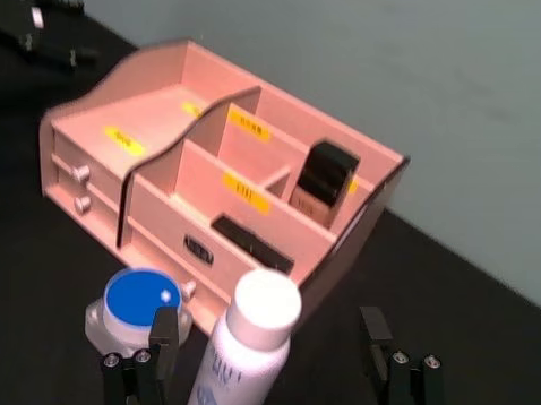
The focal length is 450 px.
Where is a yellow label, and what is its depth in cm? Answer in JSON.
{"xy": [233, 184], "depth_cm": 37.8}
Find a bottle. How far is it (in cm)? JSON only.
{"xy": [248, 346], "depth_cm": 22.6}
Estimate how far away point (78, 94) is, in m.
0.622
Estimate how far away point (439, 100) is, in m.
0.514
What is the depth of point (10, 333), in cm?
32.6
